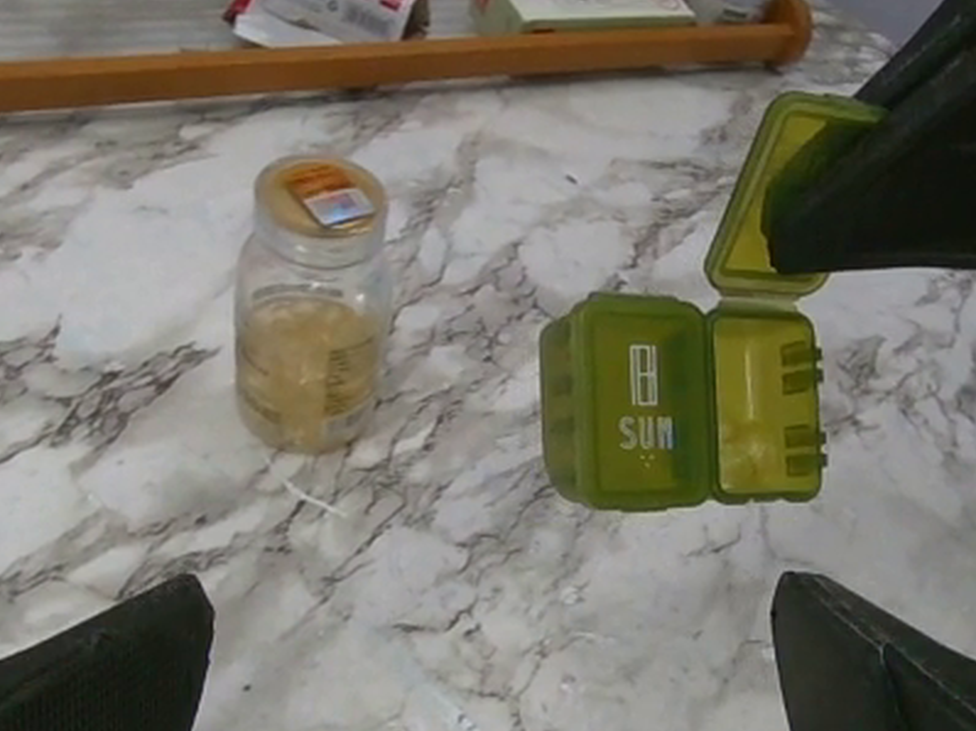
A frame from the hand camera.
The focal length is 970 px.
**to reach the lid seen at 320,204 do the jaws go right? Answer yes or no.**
no

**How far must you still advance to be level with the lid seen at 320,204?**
approximately 158 mm

